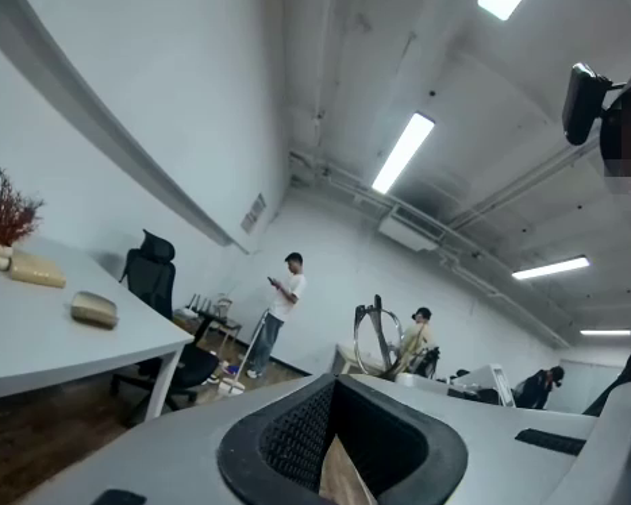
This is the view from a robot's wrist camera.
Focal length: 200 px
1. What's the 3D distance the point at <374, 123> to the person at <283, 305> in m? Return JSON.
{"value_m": 2.49}
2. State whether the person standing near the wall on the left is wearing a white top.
Yes, a white top.
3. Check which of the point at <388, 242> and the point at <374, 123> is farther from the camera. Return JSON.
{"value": "point at <388, 242>"}
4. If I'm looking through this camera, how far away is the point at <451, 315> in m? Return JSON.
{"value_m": 3.32}
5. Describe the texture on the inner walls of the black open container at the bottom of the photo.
A woven, mesh-like texture
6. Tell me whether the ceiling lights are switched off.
No, the ceiling lights are on.
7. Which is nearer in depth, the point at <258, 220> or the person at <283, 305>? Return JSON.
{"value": "person at <283, 305>"}
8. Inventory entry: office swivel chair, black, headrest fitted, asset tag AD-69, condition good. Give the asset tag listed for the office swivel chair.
The asset tag listed for the office swivel chair is AD-69.
